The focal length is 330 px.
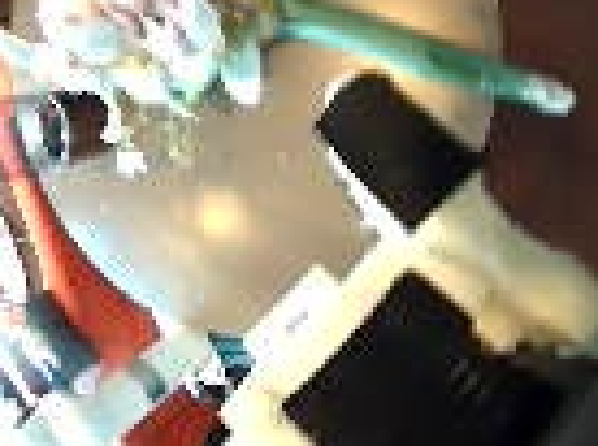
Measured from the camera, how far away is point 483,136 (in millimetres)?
279

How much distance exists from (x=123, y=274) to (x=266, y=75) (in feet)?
1.50

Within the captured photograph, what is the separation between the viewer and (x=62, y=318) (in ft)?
3.43

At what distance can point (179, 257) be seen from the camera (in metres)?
0.47

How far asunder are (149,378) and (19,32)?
2.557ft

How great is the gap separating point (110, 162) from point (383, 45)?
43.9 centimetres

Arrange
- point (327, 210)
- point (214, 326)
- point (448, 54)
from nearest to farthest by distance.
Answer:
point (448, 54)
point (327, 210)
point (214, 326)

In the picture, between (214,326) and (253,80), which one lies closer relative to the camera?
(253,80)

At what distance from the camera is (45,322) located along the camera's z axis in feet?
3.24

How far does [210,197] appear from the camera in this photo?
16.27 inches

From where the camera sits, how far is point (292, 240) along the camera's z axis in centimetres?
39.0

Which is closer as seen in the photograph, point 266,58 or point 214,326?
point 266,58

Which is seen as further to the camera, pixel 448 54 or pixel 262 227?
pixel 262 227

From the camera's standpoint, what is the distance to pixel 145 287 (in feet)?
1.78

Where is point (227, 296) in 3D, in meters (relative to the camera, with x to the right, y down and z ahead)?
(-0.097, 0.107, 0.464)

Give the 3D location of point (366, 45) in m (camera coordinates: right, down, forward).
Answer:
(0.070, -0.158, 0.280)

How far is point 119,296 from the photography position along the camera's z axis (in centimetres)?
118.6

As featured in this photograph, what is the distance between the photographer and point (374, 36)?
0.27m

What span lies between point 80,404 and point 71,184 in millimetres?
424

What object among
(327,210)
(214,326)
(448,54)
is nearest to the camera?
(448,54)

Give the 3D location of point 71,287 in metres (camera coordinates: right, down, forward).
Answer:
(-0.789, 0.278, 1.000)

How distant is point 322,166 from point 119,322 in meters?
1.23

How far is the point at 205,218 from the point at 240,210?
2.34 inches
